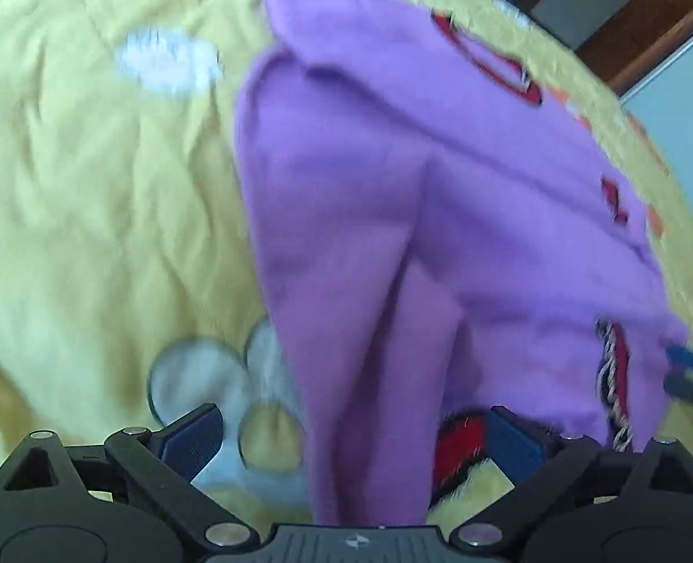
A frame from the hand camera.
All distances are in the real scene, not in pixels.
* **direct distance pixel [406, 194]–pixel [173, 283]:** 5.0 inches.
* **pixel [406, 194] camera depth:** 8.9 inches.
* **pixel [173, 283] distance from viewpoint:** 6.6 inches.
* **depth of pixel [595, 10]:** 113.7 inches.
